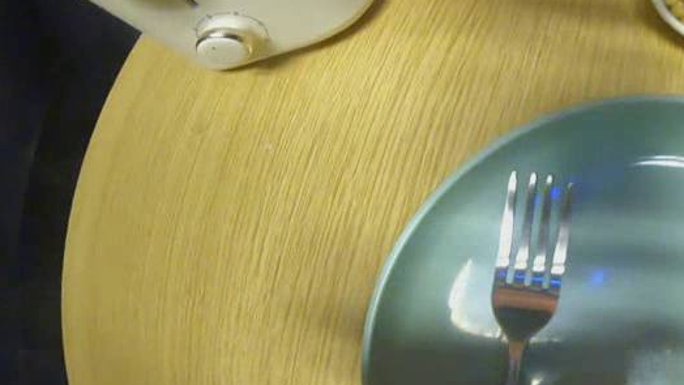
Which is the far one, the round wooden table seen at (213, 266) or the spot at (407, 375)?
The round wooden table seen at (213, 266)
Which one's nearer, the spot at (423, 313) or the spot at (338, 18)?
The spot at (423, 313)
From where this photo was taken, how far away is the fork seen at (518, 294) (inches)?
5.3 inches
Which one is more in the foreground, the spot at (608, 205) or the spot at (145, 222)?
The spot at (608, 205)
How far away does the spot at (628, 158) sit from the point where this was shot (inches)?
5.0 inches
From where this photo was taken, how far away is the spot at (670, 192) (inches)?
4.7 inches
